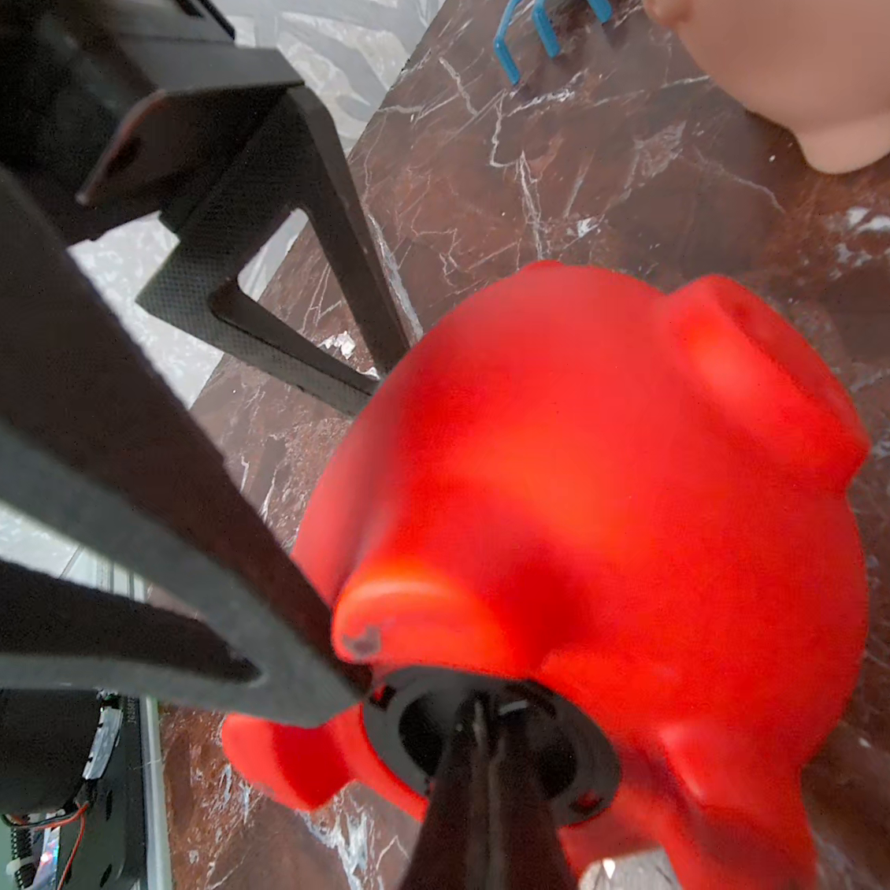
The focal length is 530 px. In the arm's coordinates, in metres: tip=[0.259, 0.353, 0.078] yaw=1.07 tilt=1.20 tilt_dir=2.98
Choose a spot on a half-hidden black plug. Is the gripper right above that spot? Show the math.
Half-hidden black plug: at (571, 771)
Spot straight below the gripper: (485, 724)
Gap right in the picture ~ 0.015 m
Gap up in the picture ~ -0.007 m
Picture right, in the arm's axes = (cos(yaw), sin(yaw)) = (cos(1.07), sin(1.07)) = (0.480, 0.877)
Picture up, in the arm's axes = (-sin(yaw), cos(yaw)) = (-0.877, 0.480)
Move = gap right * picture right + gap up * picture up = 0.015 * (0.480, 0.877) + (-0.007) * (-0.877, 0.480) = (0.013, 0.010) m
New position = tip + move = (0.259, 0.353) + (0.013, 0.010) = (0.272, 0.363) m
Length of the move = sqrt(0.013**2 + 0.010**2) = 0.016 m
Lined up (within 0.02 m)? 0.016 < 0.02, so yes
